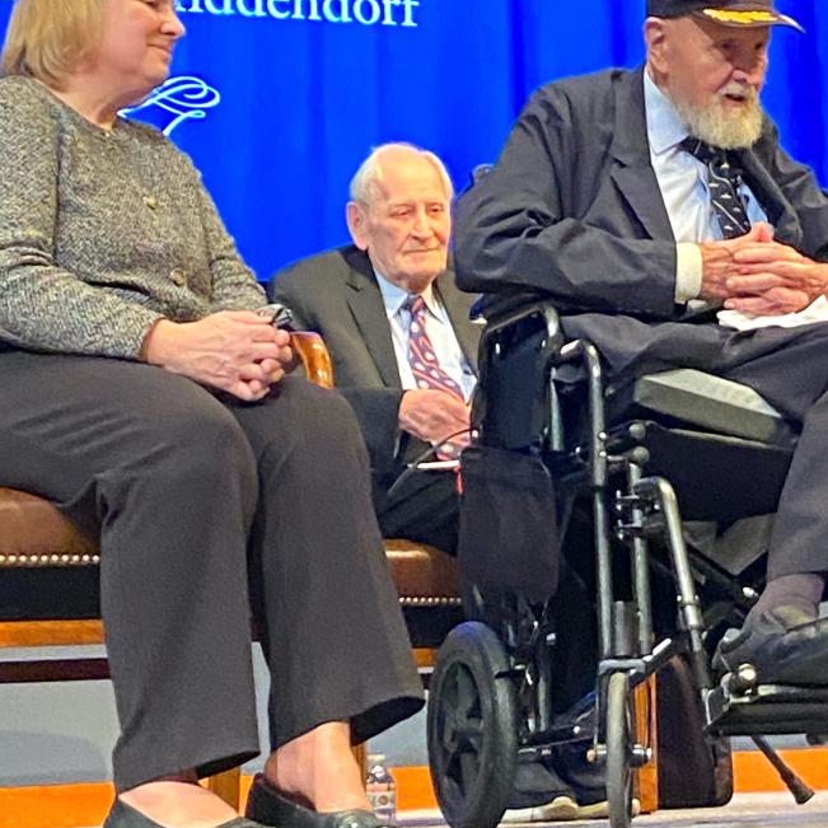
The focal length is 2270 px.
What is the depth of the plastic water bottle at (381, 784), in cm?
344.1
